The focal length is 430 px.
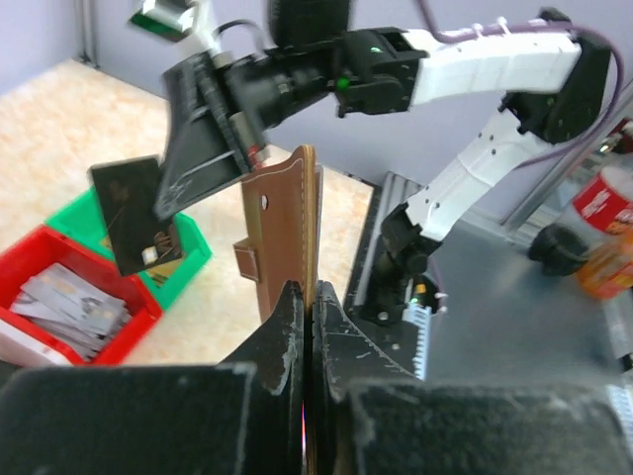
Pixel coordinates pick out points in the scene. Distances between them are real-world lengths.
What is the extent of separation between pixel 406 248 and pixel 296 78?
13.53 inches

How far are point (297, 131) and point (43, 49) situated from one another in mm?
527

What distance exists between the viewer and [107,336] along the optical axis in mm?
511

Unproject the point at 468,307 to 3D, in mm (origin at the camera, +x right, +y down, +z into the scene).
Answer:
(269, 124, 760)

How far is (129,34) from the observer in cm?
90.2

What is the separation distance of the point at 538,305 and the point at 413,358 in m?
0.331

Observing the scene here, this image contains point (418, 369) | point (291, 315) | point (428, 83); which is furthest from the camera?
point (418, 369)

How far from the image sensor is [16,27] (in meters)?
0.745

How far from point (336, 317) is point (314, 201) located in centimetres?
3.7

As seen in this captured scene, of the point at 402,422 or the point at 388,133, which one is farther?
the point at 388,133

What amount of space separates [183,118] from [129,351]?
1.019 feet

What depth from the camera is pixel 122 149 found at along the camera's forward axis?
760 millimetres

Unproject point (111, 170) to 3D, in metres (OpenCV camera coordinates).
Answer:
(-0.149, -0.048, 0.306)

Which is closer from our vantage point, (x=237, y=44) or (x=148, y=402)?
(x=148, y=402)

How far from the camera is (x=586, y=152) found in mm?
806

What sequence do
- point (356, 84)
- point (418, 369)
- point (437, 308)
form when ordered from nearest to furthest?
point (356, 84) → point (418, 369) → point (437, 308)

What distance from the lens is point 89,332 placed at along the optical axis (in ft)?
1.647

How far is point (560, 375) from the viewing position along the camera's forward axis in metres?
0.719

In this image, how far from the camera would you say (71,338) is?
50.1cm

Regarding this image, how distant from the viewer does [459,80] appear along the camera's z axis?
0.424 metres

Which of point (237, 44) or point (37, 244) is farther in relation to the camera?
point (237, 44)

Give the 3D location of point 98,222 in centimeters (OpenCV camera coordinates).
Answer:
(-31.9, -2.2, 61.7)

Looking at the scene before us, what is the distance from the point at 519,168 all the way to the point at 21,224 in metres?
0.888
